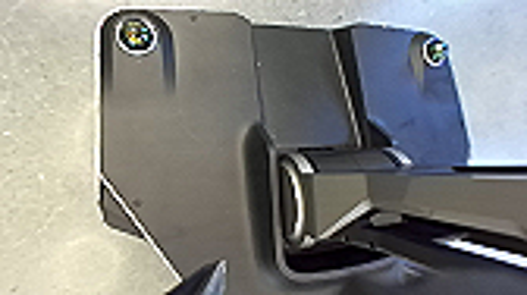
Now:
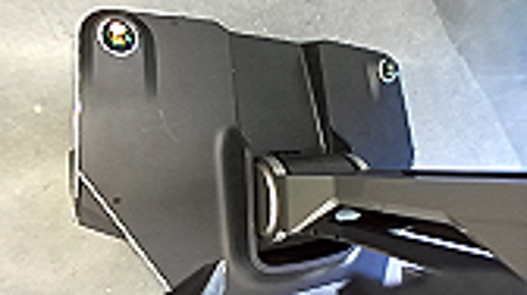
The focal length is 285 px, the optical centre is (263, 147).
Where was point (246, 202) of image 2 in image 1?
[270, 204]
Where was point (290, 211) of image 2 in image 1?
[317, 214]
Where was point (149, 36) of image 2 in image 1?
[167, 33]
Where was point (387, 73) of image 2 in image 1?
[434, 55]
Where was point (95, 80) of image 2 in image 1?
[115, 80]
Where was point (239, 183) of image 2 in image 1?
[263, 184]
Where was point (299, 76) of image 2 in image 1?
[330, 65]
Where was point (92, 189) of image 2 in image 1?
[114, 192]
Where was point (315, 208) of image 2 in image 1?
[346, 211]
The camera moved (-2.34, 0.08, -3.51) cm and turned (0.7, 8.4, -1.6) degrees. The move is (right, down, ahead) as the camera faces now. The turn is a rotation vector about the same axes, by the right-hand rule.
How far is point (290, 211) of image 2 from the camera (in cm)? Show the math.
Same point in image 1: (317, 214)
Lens distortion: small
Without the rotation = (317, 214) rotated by (-0.7, -8.4, 1.6) degrees = (273, 217)
Disparity in x = 273 − 290 = -17 px
Pixels from centre = 273 − 263 = 10 px
Depth = (focal length × move right − pixels from centre × move ahead) ÷ disparity = (285 × (-2.34) − 10 × (-3.51)) ÷ (-17) = (-666.9 − (-35.1)) ÷ (-17) = -631.8 ÷ (-17) = 37.2 cm
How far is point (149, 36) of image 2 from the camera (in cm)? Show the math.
Same point in image 1: (167, 33)
Lens distortion: small
Without the rotation = (167, 33) rotated by (-0.7, -8.4, 1.6) degrees = (122, 27)
Disparity in x = 122 − 149 = -27 px
Pixels from centre = 122 − 263 = -141 px
Depth = (focal length × move right − pixels from centre × move ahead) ÷ disparity = (285 × (-2.34) − (-141) × (-3.51)) ÷ (-27) = (-666.9 − 494.91) ÷ (-27) = -1161.81 ÷ (-27) = 43.0 cm
